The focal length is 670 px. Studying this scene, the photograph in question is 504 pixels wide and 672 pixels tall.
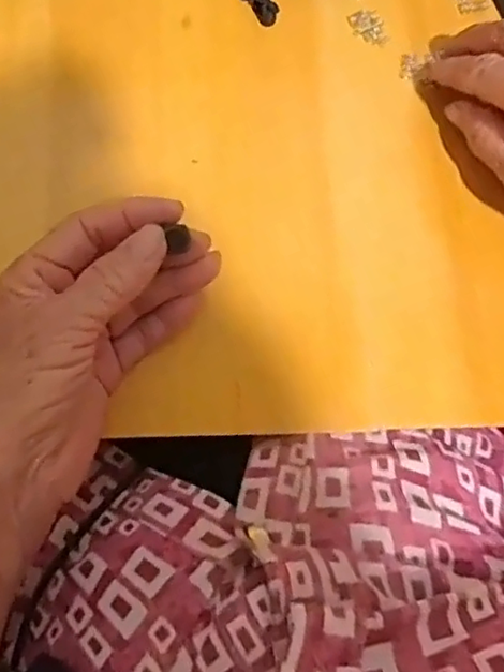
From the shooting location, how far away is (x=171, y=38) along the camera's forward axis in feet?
1.207

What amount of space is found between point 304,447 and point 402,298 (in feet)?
0.292

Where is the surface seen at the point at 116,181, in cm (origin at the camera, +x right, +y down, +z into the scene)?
(-7.3, -8.3, 34.8)

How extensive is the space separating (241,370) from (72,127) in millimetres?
162

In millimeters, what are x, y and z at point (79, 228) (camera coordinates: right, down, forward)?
(-77, -48, 291)

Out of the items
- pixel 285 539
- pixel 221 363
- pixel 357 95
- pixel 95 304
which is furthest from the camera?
pixel 357 95

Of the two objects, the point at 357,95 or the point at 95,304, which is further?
the point at 357,95

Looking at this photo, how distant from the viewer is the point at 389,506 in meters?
0.314

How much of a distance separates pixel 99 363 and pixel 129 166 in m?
0.112

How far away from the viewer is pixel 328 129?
1.217 ft

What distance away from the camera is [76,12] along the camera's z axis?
36.2 cm

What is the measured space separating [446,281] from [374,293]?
0.127ft

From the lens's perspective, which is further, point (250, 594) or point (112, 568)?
point (112, 568)

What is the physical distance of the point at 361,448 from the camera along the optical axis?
35.1 centimetres

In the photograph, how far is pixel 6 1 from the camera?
0.356 m

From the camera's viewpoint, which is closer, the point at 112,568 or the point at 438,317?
the point at 112,568

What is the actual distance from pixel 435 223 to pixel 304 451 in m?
0.138

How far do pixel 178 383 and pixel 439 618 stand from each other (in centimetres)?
13.9

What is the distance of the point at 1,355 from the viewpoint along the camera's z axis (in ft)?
0.823

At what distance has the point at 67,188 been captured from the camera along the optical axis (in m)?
0.344

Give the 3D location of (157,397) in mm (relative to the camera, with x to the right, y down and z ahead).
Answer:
(-46, 28, 327)

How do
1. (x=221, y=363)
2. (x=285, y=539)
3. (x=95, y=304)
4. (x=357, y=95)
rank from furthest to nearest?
(x=357, y=95) → (x=221, y=363) → (x=285, y=539) → (x=95, y=304)

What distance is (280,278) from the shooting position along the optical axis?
1.127 feet
